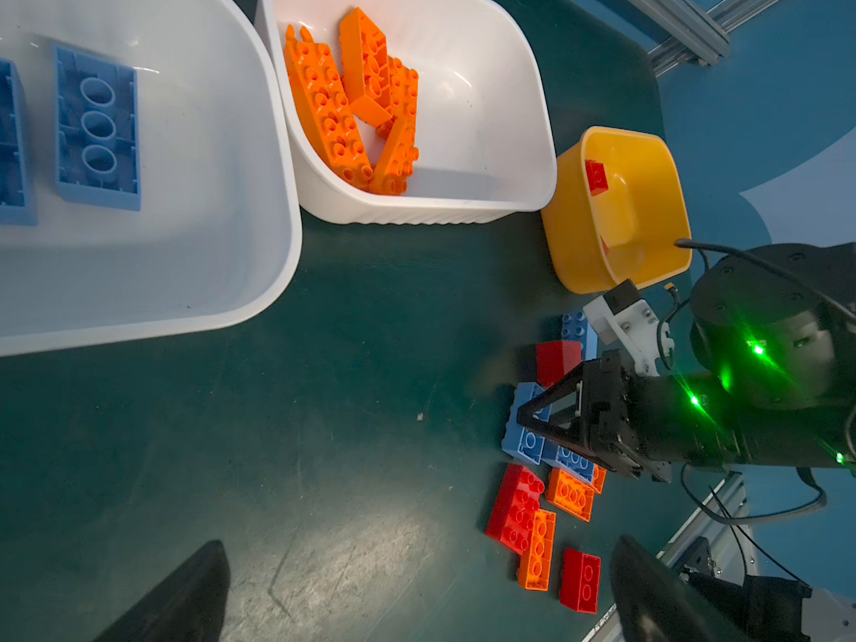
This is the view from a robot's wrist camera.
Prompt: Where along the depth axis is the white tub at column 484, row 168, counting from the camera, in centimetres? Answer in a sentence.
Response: The white tub at column 484, row 168 lies at roughly 37.5 centimetres from the camera.

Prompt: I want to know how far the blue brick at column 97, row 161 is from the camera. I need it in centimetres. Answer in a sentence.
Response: The distance from the camera to the blue brick at column 97, row 161 is 18.6 centimetres.

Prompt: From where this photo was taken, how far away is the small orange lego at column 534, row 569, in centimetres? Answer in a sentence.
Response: The small orange lego at column 534, row 569 lies at roughly 34.4 centimetres from the camera.

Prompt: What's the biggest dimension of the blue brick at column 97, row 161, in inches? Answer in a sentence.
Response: In real life, the blue brick at column 97, row 161 is about 2.7 inches long.

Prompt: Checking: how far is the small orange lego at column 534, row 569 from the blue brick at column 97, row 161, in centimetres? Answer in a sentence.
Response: The estimated distance from the blue brick at column 97, row 161 to the small orange lego at column 534, row 569 is 41.5 centimetres.

